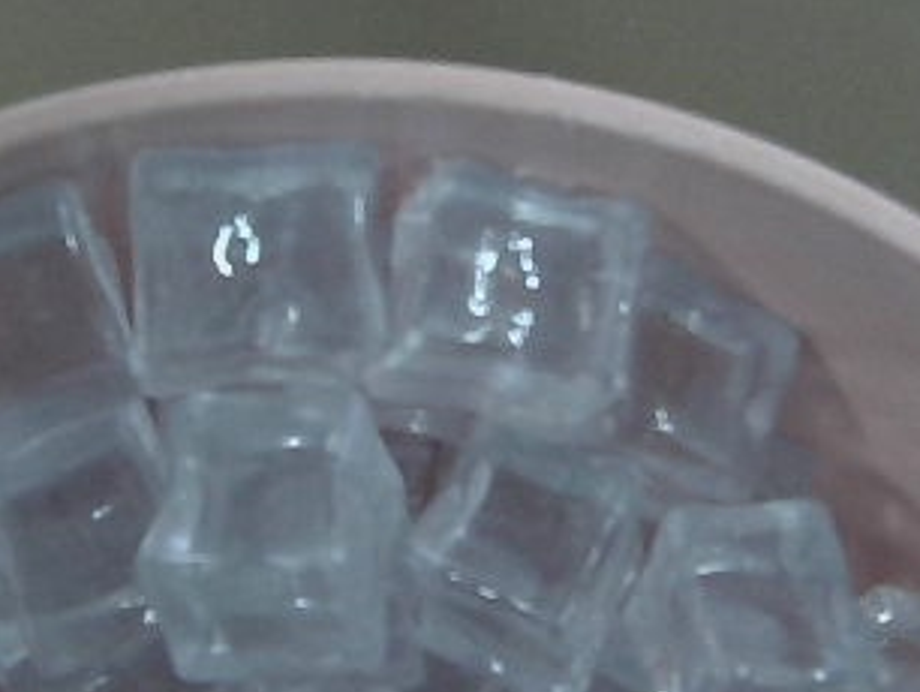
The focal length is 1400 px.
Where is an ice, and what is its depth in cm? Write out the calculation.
Position in the image: (287, 509)
Edges: (145, 537), (401, 537)
Size in the image = 401 - 145 = 256 px
Real size ≈ 2.6 cm
Distance = focal length * real size / size in the image = 1400 * 2.6 / 256 = 14.2 cm
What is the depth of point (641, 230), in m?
0.141
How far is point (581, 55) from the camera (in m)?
0.226
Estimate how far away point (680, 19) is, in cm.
22.6
